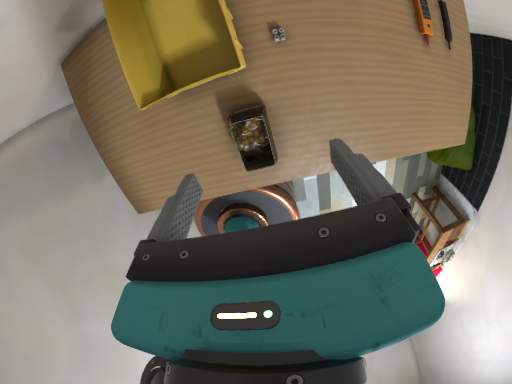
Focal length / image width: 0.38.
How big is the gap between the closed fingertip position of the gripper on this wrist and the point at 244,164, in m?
0.229

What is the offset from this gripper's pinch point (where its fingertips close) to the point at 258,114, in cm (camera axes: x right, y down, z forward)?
(0.0, -10.5, 14.5)

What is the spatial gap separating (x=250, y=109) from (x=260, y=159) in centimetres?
11.2

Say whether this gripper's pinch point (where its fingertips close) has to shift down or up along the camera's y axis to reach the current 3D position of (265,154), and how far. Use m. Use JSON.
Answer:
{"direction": "up", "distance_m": 0.054}

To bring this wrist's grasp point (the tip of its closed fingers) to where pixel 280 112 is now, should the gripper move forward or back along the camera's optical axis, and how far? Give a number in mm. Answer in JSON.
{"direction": "forward", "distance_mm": 186}

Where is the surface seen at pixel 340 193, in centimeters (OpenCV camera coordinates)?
(67.7, 1.2, 144.6)

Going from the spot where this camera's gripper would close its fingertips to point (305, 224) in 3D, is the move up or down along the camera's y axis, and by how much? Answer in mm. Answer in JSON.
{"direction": "down", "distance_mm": 31}

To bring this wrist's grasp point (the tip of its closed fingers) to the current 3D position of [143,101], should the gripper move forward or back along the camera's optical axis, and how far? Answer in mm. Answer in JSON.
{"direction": "forward", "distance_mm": 67}

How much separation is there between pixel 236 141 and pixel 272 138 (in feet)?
0.220

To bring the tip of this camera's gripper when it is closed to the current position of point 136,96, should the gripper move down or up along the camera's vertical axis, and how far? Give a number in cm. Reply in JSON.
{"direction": "up", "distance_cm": 10.8}

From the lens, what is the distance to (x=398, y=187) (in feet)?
4.589

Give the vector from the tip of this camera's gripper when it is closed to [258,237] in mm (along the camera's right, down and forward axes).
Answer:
(-4, 36, -87)

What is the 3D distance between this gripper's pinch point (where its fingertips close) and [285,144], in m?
0.244

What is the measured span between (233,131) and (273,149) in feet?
0.267

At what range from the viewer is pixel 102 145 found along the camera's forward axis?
0.367 m

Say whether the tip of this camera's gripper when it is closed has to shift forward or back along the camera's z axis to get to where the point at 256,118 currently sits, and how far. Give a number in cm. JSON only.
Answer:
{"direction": "forward", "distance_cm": 16.7}

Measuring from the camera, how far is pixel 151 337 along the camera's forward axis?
4.0 centimetres

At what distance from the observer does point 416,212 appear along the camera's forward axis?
158.9 cm

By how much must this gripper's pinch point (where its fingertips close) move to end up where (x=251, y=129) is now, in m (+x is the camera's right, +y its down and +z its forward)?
(-0.013, -0.094, 0.190)

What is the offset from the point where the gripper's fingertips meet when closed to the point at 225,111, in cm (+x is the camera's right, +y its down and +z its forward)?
(-6.2, -13.1, 18.6)
